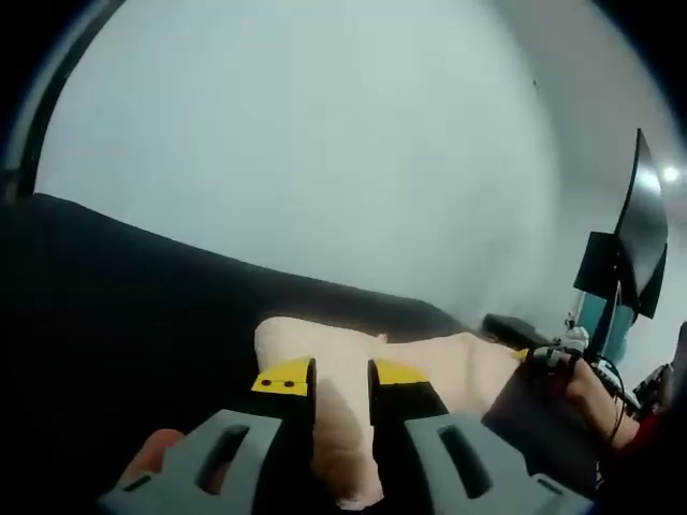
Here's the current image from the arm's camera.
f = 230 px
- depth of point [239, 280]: 0.32 m
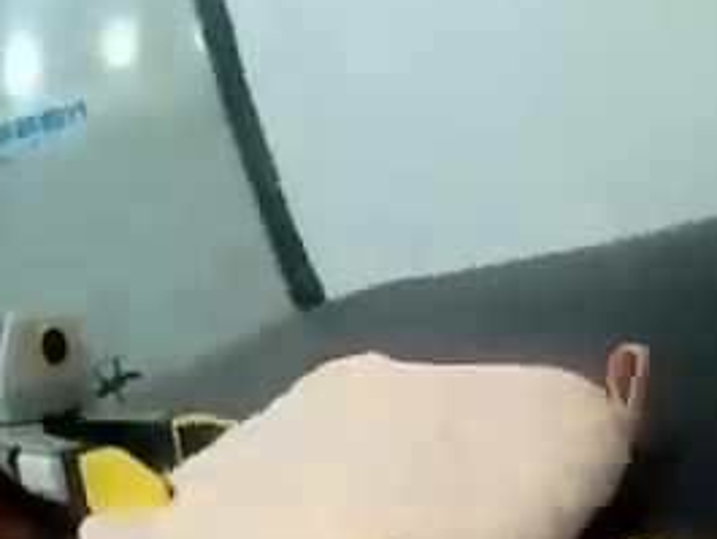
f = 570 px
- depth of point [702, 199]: 0.53 m
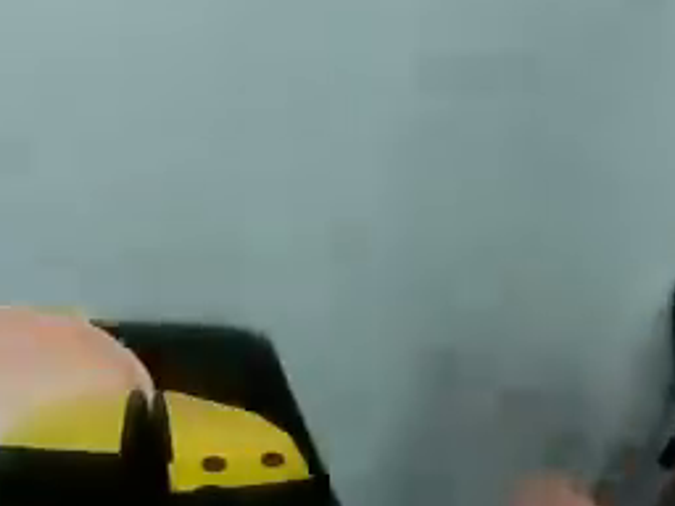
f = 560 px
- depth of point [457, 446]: 0.71 m
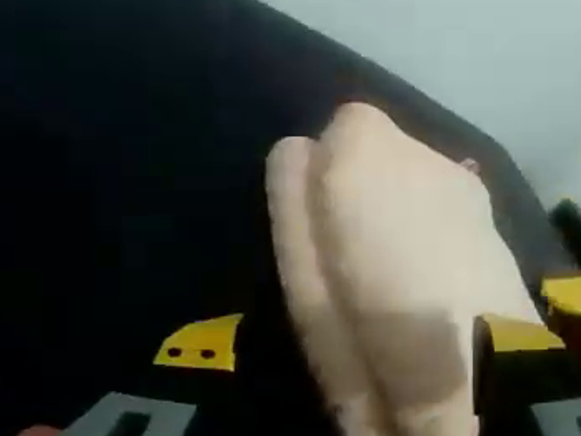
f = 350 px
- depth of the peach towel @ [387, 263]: 0.13 m
